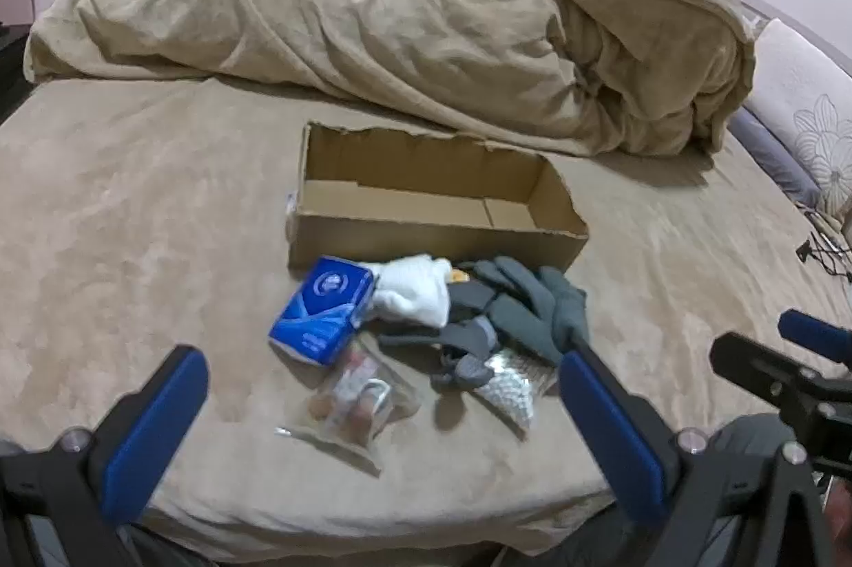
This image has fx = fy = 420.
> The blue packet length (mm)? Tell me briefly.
around 76 mm
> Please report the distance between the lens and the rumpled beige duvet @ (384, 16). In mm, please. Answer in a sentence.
That's 496 mm.
